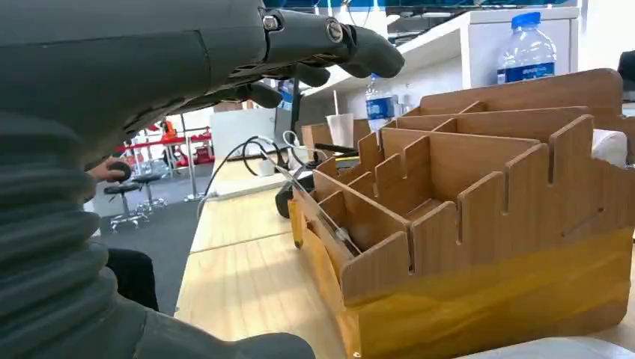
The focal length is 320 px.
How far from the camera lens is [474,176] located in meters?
0.197

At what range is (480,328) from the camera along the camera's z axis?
15.6 centimetres

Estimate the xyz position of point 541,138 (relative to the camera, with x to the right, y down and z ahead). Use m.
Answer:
(0.120, -0.023, 0.174)

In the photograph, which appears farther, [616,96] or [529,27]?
[529,27]

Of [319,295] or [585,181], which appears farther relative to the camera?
[319,295]

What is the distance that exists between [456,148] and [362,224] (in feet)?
0.262

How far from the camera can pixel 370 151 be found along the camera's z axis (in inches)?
13.23

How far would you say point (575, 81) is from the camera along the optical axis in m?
0.175

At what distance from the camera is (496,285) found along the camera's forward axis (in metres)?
0.154

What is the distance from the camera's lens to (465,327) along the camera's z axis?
15.4 cm

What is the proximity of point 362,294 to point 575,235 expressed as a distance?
0.364 ft

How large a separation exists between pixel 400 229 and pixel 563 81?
0.134m

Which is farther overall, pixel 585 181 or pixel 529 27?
pixel 529 27

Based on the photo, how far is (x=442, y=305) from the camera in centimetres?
14.9

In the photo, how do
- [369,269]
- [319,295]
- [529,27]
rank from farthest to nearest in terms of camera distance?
1. [529,27]
2. [319,295]
3. [369,269]

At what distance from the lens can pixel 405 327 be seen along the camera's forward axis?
14.7 centimetres

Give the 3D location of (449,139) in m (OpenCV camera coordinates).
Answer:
(0.085, -0.028, 0.215)

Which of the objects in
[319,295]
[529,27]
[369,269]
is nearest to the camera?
[369,269]

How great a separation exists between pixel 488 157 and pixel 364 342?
12.1 cm

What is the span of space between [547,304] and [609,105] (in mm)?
105

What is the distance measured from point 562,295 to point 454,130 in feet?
0.422

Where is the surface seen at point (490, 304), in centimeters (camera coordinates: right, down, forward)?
(8.2, 6.0, 15.5)

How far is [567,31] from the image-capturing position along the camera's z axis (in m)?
0.473
